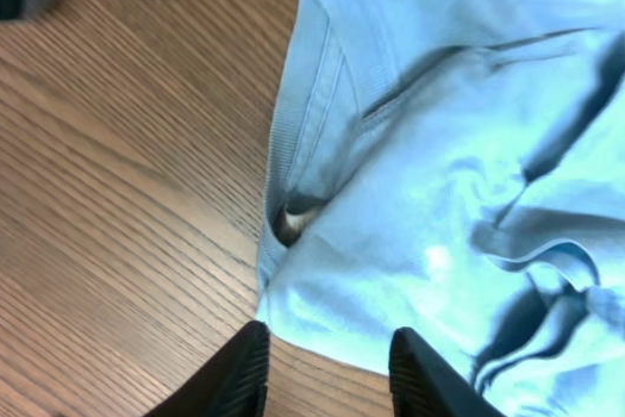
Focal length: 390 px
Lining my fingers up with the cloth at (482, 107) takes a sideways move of 6.8 cm right.
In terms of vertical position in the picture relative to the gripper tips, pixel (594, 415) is further down.
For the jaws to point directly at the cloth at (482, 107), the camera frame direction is up.
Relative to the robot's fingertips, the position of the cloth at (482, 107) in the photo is higher.
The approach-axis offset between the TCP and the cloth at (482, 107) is 10.3 cm.
